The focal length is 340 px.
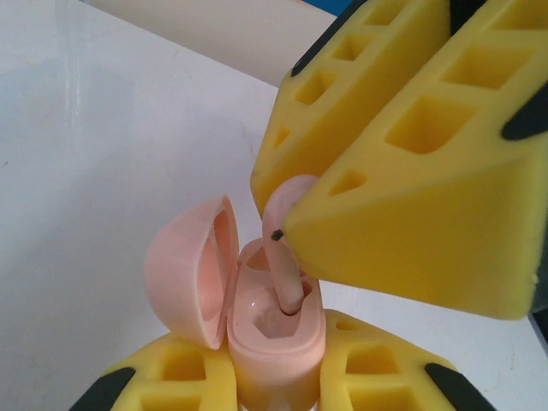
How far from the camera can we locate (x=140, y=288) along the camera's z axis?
8.03 inches

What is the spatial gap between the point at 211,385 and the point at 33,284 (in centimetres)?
17.6

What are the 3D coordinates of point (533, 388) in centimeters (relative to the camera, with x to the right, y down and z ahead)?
(19.7, 14.1, 25.5)

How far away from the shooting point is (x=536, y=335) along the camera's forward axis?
0.30 metres

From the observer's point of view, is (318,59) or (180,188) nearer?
(318,59)

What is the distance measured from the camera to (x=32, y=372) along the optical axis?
154 millimetres

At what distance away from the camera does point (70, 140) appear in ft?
0.93

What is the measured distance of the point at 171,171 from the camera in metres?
0.30

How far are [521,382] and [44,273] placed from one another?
1.117 feet

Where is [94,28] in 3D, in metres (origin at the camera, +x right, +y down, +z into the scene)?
(-0.262, -0.254, 0.485)

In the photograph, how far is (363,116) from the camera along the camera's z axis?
0.07 meters

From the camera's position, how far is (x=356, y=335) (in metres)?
0.07

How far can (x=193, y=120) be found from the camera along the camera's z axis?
382mm

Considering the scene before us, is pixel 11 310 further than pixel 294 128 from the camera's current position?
Yes

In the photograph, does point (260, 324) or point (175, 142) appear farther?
point (175, 142)

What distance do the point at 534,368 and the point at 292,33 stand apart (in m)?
0.55

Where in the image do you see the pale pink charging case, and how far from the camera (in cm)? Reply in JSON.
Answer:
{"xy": [276, 342], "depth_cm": 6.3}

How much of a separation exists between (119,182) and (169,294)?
0.23m
